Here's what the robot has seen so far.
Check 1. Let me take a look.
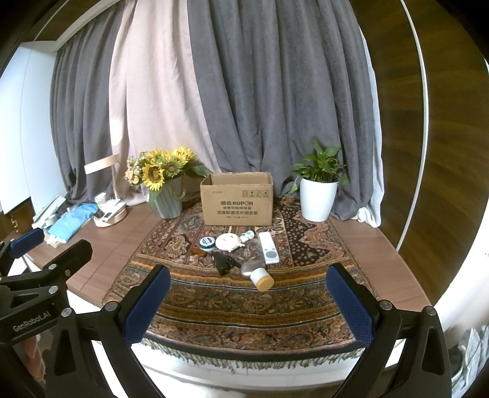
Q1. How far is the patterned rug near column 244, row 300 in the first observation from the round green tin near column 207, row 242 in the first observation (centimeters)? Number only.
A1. 22.0

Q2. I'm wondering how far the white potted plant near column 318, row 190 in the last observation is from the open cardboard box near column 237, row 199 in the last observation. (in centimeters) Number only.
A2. 26.5

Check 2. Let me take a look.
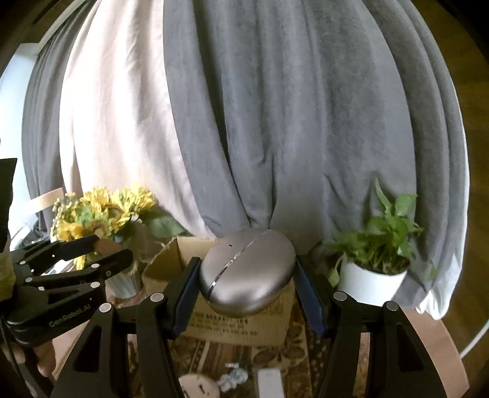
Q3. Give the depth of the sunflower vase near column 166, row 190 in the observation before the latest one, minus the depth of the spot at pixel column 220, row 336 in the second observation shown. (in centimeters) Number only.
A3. 36.7

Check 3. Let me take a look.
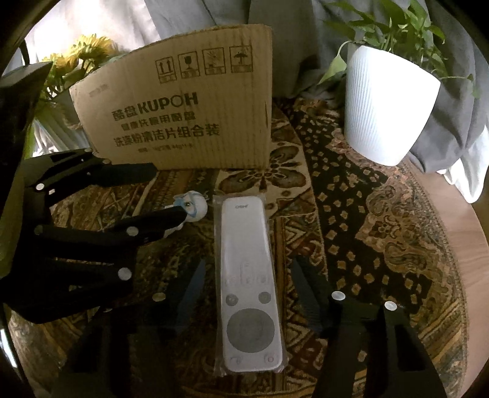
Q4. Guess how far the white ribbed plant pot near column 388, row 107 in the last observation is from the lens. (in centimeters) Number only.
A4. 14.7

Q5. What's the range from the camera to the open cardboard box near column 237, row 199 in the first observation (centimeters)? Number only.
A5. 58.8

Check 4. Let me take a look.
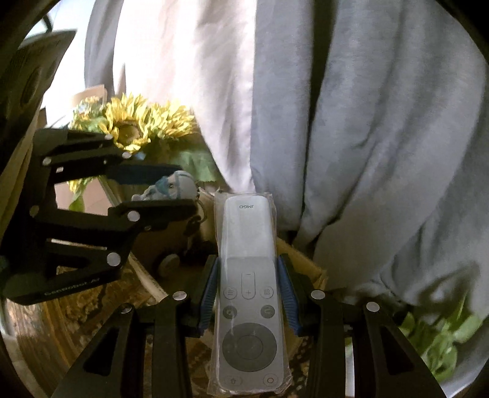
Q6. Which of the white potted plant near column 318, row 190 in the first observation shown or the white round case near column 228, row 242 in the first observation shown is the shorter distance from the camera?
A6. white round case

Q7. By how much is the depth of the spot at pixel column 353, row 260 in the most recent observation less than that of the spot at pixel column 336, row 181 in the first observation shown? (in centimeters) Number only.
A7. 36.3

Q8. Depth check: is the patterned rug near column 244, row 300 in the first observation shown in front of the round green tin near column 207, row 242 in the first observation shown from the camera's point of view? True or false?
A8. True.

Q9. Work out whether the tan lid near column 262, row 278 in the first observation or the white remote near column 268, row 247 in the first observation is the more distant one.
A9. white remote

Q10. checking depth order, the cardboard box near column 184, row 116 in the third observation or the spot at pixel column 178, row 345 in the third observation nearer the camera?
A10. spot at pixel column 178, row 345 in the third observation

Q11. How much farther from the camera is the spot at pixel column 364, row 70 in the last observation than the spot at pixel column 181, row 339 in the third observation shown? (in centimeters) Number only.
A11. 2.2

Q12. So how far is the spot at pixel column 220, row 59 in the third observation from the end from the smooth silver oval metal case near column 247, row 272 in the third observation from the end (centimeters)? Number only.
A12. 38.6

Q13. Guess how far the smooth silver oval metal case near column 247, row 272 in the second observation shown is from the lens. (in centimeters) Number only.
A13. 8.9

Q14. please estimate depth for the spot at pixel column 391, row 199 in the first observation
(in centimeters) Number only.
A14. 50.3

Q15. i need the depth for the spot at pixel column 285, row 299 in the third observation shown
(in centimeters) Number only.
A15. 12.0

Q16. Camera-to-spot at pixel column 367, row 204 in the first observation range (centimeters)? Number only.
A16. 61.5

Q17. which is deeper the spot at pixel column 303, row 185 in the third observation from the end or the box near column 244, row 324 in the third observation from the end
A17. spot at pixel column 303, row 185 in the third observation from the end

